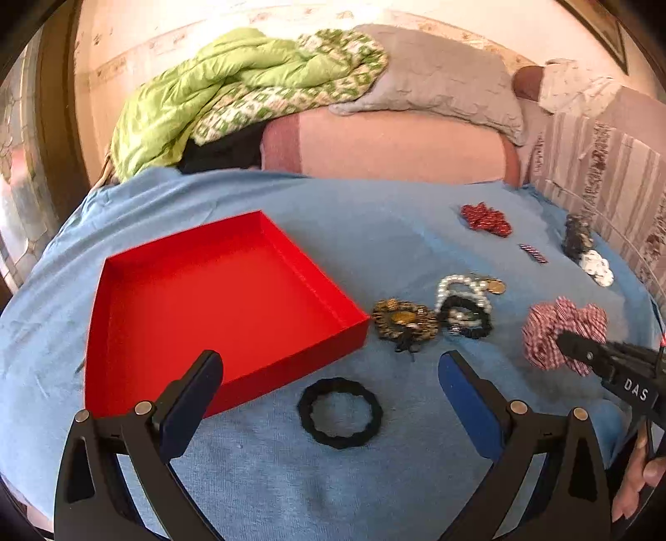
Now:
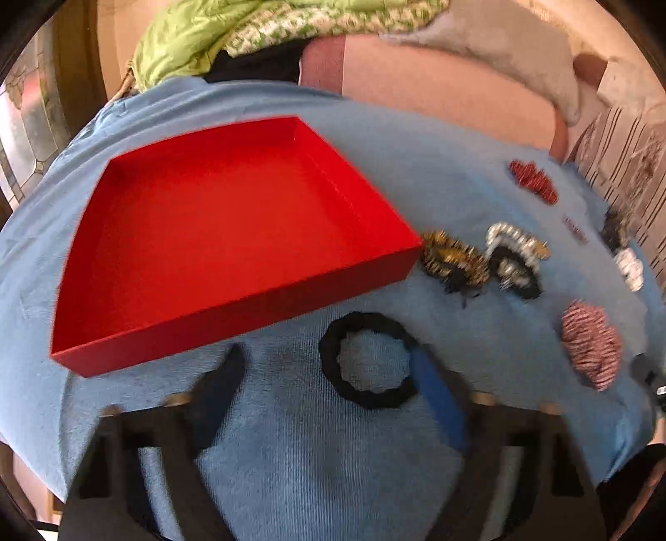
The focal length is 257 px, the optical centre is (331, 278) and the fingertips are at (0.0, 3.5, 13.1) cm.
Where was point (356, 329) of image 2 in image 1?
[325, 392]
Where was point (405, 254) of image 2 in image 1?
[359, 327]
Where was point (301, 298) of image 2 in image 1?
[280, 374]
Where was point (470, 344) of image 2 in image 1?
[423, 390]
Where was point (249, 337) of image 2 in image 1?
[242, 407]
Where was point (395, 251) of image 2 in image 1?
[350, 326]
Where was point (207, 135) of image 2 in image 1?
[186, 235]
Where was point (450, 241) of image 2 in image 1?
[401, 305]
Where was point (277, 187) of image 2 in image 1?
[250, 281]
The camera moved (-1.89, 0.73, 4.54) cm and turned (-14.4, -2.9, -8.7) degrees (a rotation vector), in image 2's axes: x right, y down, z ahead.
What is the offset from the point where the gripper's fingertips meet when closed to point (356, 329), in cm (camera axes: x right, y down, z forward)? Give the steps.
Match in image 1: (325, 392)
Lens distortion: too large to triangulate
Depth by eye ≈ 14.4 cm
Right of the camera = (x − centre x) × depth ÷ focal length = (356 − 331) × 14.4 ÷ 257 = 1.4 cm
Down from the camera = (y − centre y) × depth ÷ focal length = (329 − 278) × 14.4 ÷ 257 = 2.9 cm
Offset = (right, down, depth) − fingertips = (1.4, 2.9, 14.4) − (0.0, 3.5, 13.1) = (1.4, -0.6, 1.3) cm
Between the fingers? maybe
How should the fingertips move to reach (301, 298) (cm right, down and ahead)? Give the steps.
Match in image 1: (280, 374)
Lens distortion: too large to triangulate
Depth by eye ≈ 13.6 cm
Right of the camera = (x − centre x) × depth ÷ focal length = (301 − 331) × 13.6 ÷ 257 = -1.6 cm
Down from the camera = (y − centre y) × depth ÷ focal length = (298 − 278) × 13.6 ÷ 257 = 1.1 cm
Offset = (right, down, depth) − fingertips = (-1.6, 1.1, 13.6) − (0.0, 3.5, 13.1) = (-1.6, -2.4, 0.5) cm
Between the fingers? no
